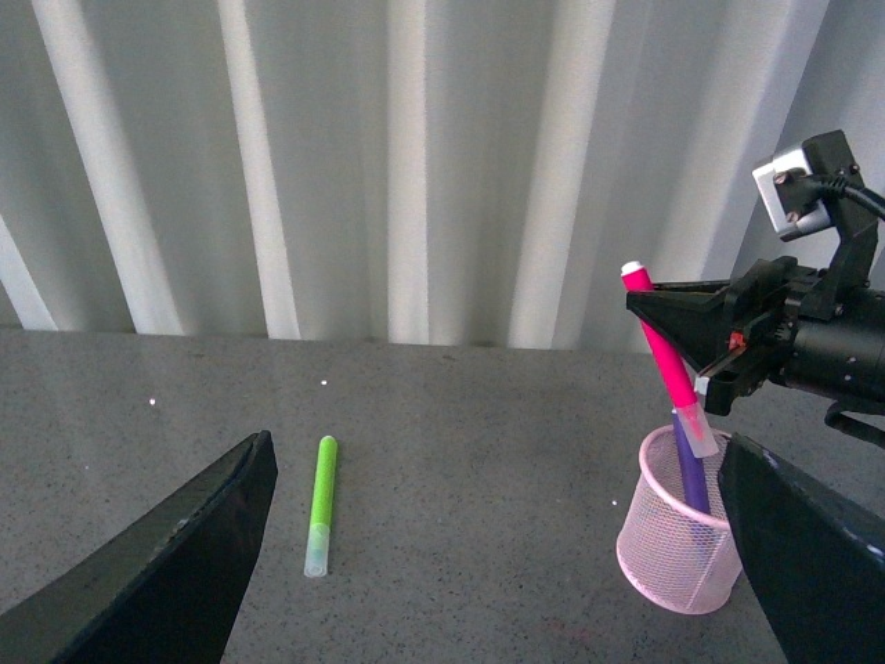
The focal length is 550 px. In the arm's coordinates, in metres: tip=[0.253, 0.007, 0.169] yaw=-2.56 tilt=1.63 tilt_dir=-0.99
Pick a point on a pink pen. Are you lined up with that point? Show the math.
Pink pen: at (634, 275)
Where the gripper would land if it went straight down: below the picture
Offset right in the picture ≈ 0.100 m
Offset up in the picture ≈ 0.206 m
Picture right, in the arm's axes = (cos(yaw), sin(yaw)) = (cos(-2.56), sin(-2.56)) = (-0.836, -0.549)
Picture up, in the arm's axes = (-sin(yaw), cos(yaw)) = (0.549, -0.836)
Move = offset right × picture right + offset up × picture up = 0.100 × (-0.836, -0.549) + 0.206 × (0.549, -0.836) = (0.029, -0.227) m
Goal = tip + move = (0.253, 0.007) + (0.029, -0.227) = (0.282, -0.220) m
Length of the move = √(0.029² + (-0.227)²) = 0.229 m
Lined up (within 0.02 m)? 0.229 ≥ 0.02, so no
